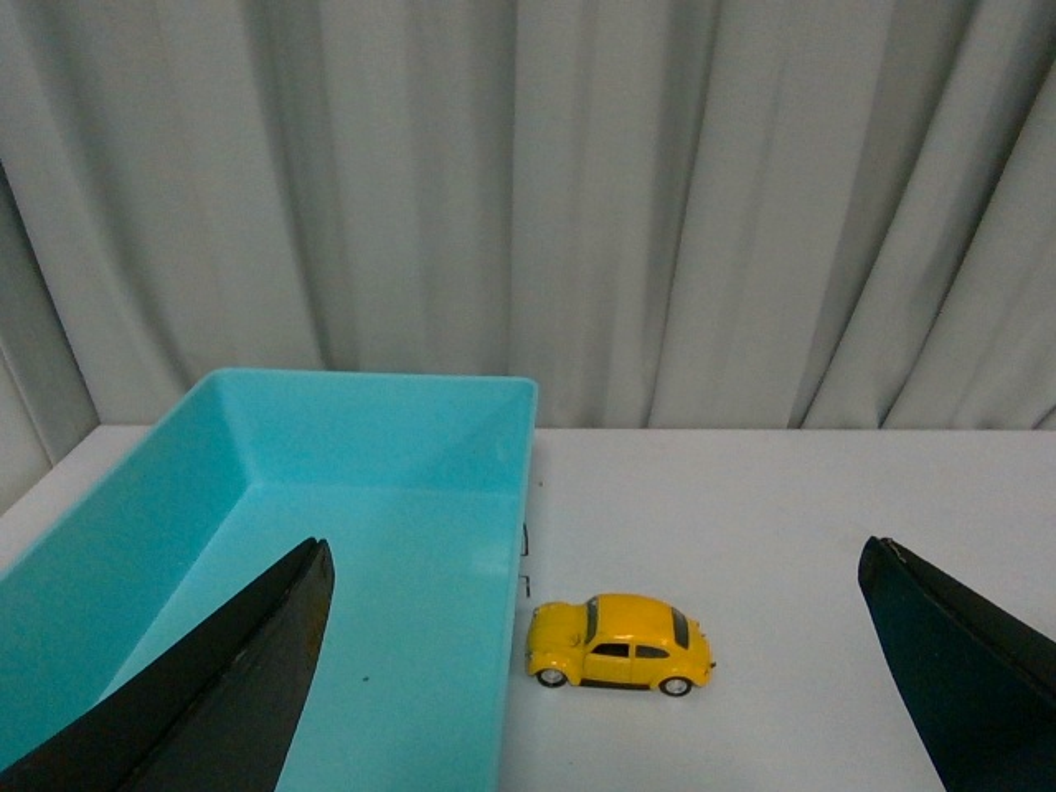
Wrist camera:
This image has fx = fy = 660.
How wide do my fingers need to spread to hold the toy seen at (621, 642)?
51 millimeters
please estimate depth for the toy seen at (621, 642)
360 millimeters
